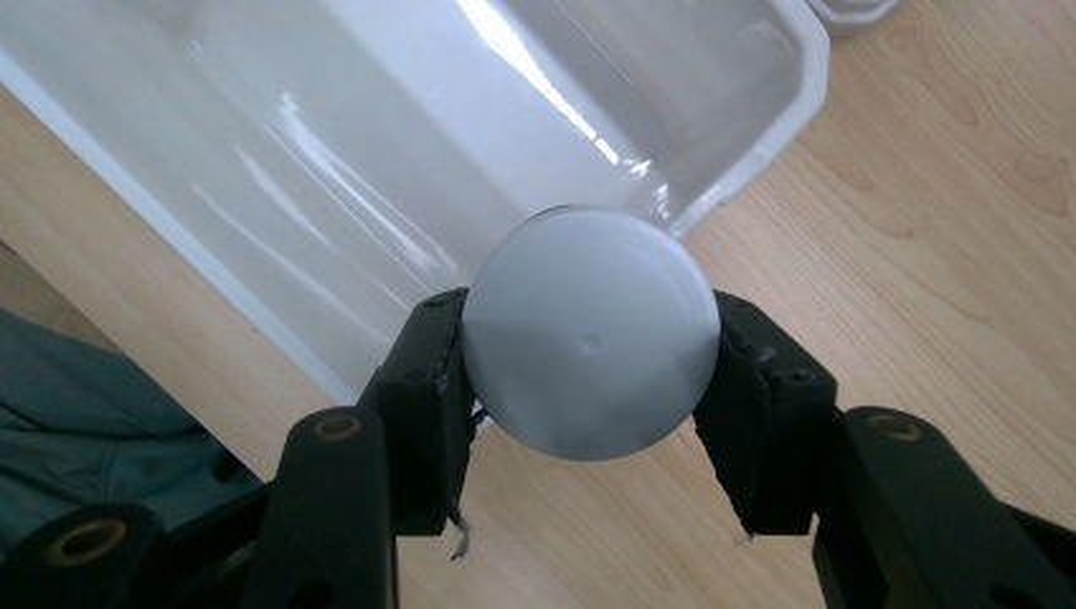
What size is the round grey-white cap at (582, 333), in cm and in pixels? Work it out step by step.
Physical size: about 4.1 cm
Edges: (463, 333), (719, 333)
Size in the image = 719 - 463 = 256 px
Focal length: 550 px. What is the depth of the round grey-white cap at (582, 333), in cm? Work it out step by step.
Depth = focal length * physical size / size in the image = 550 * 4.1 / 256 = 8.8 cm
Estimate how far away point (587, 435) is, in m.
0.091
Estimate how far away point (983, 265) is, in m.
0.284
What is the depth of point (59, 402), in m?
0.425
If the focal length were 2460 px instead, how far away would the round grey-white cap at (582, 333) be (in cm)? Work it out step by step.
Depth = focal length * physical size / size in the image = 2460 * 4.1 / 256 = 39.4 cm
